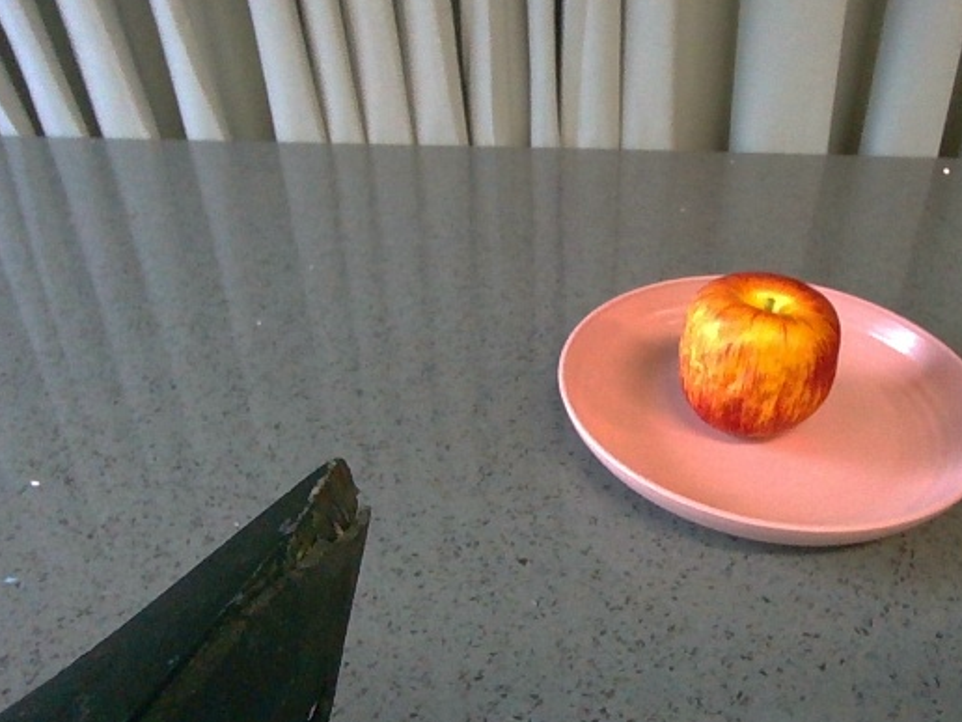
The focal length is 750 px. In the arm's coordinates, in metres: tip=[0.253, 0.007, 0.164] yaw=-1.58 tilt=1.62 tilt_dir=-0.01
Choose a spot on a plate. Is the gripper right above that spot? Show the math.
Plate: at (888, 452)
Going straight down, the gripper lands: below the image
Offset right in the image ≈ 0.130 m
Offset up in the image ≈ 0.185 m
Image right, in the arm's axes = (cos(yaw), sin(yaw)) = (cos(-1.58), sin(-1.58)) = (-0.009, -1.000)
Image up, in the arm's axes = (-sin(yaw), cos(yaw)) = (1.000, -0.009)
Move = offset right × image right + offset up × image up = 0.130 × (-0.009, -1.000) + 0.185 × (1.000, -0.009) = (0.184, -0.132) m
New position = tip + move = (0.253, 0.007) + (0.184, -0.132) = (0.437, -0.125) m
Length of the move = √(0.184² + (-0.132)²) = 0.226 m
Lined up (within 0.02 m)? 0.226 ≥ 0.02, so no
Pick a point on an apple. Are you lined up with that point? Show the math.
Apple: at (761, 353)
Going straight down, the gripper lands: below the image
Offset right in the image ≈ 0.065 m
Offset up in the image ≈ 0.182 m
Image right, in the arm's axes = (cos(yaw), sin(yaw)) = (cos(-1.58), sin(-1.58)) = (-0.009, -1.000)
Image up, in the arm's axes = (-sin(yaw), cos(yaw)) = (1.000, -0.009)
Move = offset right × image right + offset up × image up = 0.065 × (-0.009, -1.000) + 0.182 × (1.000, -0.009) = (0.181, -0.067) m
New position = tip + move = (0.253, 0.007) + (0.181, -0.067) = (0.434, -0.060) m
Length of the move = √(0.181² + (-0.067)²) = 0.193 m
Lined up (within 0.02 m)? 0.193 ≥ 0.02, so no
